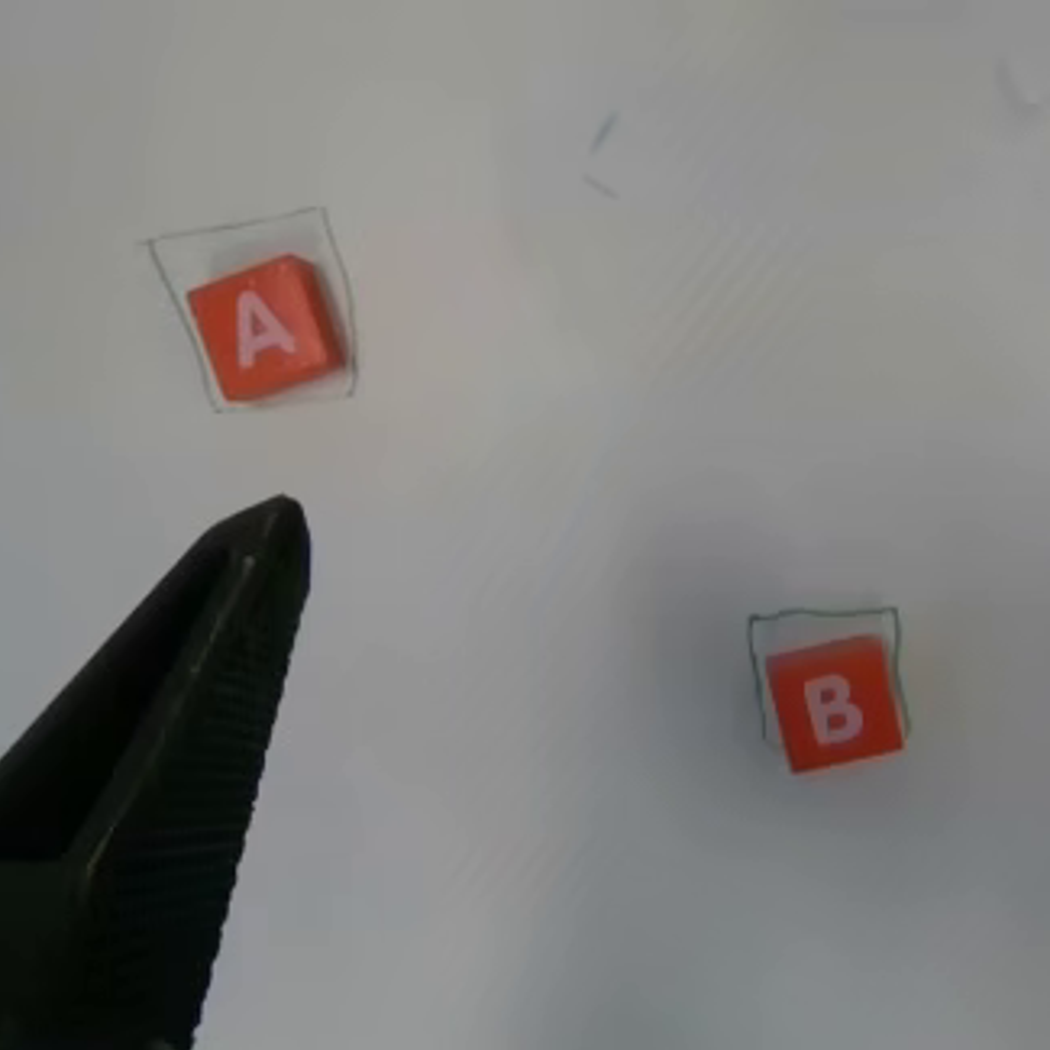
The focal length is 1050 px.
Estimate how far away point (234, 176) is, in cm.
27.5
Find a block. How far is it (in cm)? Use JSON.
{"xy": [828, 680], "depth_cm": 26.8}
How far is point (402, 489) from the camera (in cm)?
28.3
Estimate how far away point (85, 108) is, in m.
0.275
